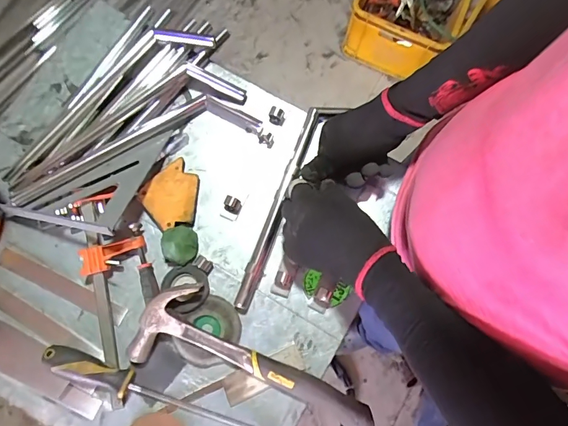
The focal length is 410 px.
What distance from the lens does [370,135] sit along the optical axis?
502 mm

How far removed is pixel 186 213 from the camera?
0.569 metres

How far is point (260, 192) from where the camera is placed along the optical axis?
615mm

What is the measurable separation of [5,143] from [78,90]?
0.132 metres

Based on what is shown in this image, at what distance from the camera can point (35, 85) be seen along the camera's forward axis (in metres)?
0.612

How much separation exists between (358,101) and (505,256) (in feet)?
4.770

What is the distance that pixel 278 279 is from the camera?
551 mm

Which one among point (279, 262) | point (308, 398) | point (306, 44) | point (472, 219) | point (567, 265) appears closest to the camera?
point (567, 265)

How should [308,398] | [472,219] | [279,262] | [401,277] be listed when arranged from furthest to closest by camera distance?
1. [279,262]
2. [308,398]
3. [401,277]
4. [472,219]

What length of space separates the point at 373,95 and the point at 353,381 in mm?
1101

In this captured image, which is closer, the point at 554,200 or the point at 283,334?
the point at 554,200

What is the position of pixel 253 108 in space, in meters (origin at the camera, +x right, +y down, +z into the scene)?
(-0.047, -0.159, 0.615)

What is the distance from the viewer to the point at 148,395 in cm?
52.0

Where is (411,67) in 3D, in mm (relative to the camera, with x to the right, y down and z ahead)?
(494, -565, 1587)

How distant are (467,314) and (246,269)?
27.9 centimetres

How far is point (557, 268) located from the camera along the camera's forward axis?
25.7 cm

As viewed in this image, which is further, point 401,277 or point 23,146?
point 23,146

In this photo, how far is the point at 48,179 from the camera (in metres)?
0.553

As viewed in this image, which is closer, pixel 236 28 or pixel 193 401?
pixel 193 401

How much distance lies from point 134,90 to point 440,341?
20.42 inches

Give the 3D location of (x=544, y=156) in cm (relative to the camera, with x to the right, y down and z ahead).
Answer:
(16.6, -3.6, 26.3)

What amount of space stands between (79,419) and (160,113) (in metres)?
0.428

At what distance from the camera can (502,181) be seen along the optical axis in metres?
0.299
